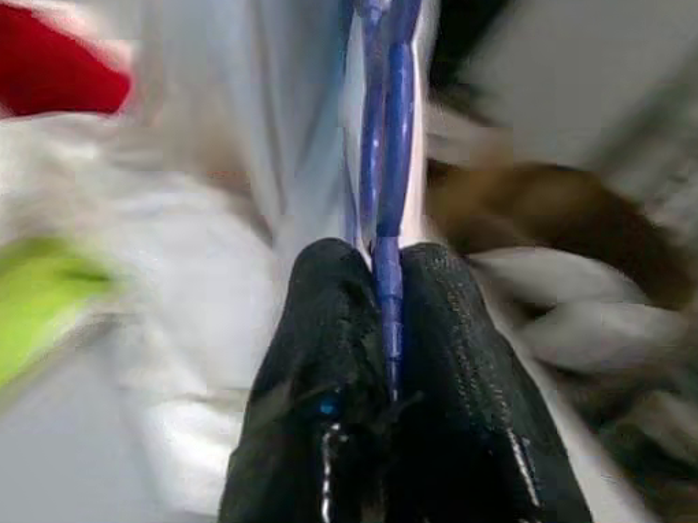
The scene depth at the point at 403,322 is 7.3 cm.
The range from the camera to the point at 463,307 is 7.2 cm.
In terms of distance to the camera, between the point at 524,382 and the point at 162,508 the larger belongs to the point at 162,508.
Of the point at 22,408 and the point at 92,296, the one farther from the camera is the point at 92,296.
The point at 181,442 sits 25.9 cm from the camera.
The direct distance between the point at 92,296 and the point at 162,508 works out to 10.4 cm.
